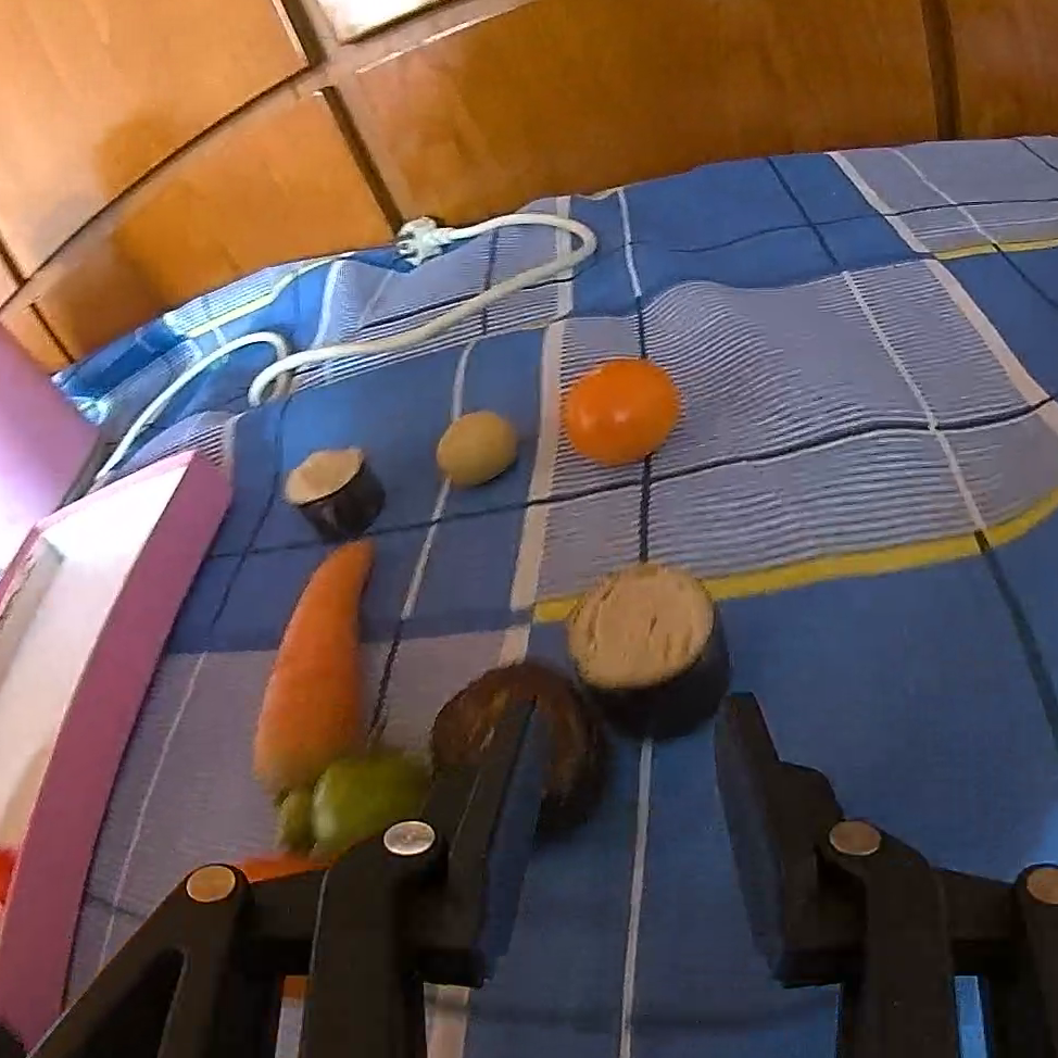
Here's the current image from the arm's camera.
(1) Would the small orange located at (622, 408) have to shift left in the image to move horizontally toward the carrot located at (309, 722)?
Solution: Yes
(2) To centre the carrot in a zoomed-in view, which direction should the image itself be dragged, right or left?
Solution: Right
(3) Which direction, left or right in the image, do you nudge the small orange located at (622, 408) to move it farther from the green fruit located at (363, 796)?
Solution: Right
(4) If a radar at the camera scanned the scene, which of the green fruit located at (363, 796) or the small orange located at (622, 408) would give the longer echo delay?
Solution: The small orange
